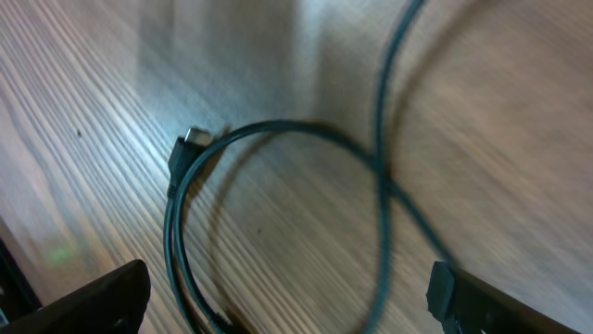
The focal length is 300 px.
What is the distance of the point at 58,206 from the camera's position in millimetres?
260

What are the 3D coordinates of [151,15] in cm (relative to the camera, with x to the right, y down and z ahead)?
(-9.6, -10.2, 20.2)

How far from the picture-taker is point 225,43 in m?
0.182

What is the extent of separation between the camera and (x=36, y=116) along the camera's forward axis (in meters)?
0.260

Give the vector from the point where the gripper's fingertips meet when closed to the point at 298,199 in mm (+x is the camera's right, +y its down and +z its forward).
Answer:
(3, -16, 78)

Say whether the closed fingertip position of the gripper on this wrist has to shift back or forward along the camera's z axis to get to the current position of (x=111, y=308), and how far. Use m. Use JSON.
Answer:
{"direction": "back", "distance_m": 0.020}

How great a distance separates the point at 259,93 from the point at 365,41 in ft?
0.213

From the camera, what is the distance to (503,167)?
0.134 meters

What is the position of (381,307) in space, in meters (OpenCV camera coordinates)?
(0.047, 0.076, 0.161)

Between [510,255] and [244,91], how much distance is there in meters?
0.161

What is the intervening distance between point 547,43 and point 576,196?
0.215 ft

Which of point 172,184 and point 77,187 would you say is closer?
point 172,184

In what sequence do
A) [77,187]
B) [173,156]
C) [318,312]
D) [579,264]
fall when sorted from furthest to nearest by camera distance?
[77,187], [173,156], [318,312], [579,264]

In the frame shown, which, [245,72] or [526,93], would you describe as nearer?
[526,93]

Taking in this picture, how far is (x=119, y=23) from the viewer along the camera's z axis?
213mm

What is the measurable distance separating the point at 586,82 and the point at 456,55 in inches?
1.97

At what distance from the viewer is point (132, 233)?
228 millimetres

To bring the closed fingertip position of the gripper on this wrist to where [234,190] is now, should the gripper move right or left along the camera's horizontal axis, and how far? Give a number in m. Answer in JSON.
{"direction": "left", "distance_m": 0.037}

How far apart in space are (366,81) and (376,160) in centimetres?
4.1

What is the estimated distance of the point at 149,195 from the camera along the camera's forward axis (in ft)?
0.713

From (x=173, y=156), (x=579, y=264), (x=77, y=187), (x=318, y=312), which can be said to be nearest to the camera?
(x=579, y=264)

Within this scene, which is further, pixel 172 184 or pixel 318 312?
pixel 172 184

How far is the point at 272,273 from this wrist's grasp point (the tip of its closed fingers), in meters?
0.096

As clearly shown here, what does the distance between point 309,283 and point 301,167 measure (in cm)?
6.8

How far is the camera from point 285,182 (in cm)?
17.6

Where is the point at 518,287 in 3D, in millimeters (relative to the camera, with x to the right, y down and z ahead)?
(103, 55, 136)

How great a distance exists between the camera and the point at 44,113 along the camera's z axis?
0.255 meters
